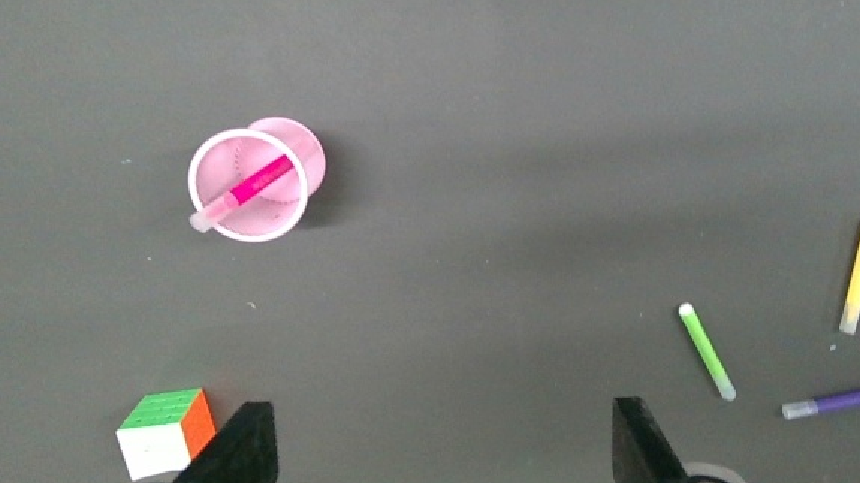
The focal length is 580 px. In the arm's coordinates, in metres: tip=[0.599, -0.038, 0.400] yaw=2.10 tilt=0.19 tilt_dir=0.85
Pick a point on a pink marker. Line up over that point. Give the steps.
Pink marker: at (217, 211)
Spot straight below the gripper: (446, 172)
Gap right in the picture: about -0.179 m
Gap up in the picture: about -0.007 m
Picture right, in the arm's axes = (cos(yaw), sin(yaw)) = (cos(2.10), sin(2.10)) = (-0.505, 0.863)
Picture up, in the arm's axes = (-sin(yaw), cos(yaw)) = (-0.863, -0.505)
Move = gap right * picture right + gap up * picture up = -0.179 * (-0.505, 0.863) + (-0.007) * (-0.863, -0.505) = (0.096, -0.151) m
Goal = tip + move = (0.599, -0.038) + (0.096, -0.151) = (0.695, -0.189) m
Length of the move = sqrt(0.096^2 + (-0.151)^2) = 0.179 m
Lined up already (within 0.02 m)? 0.179 >= 0.02, so no
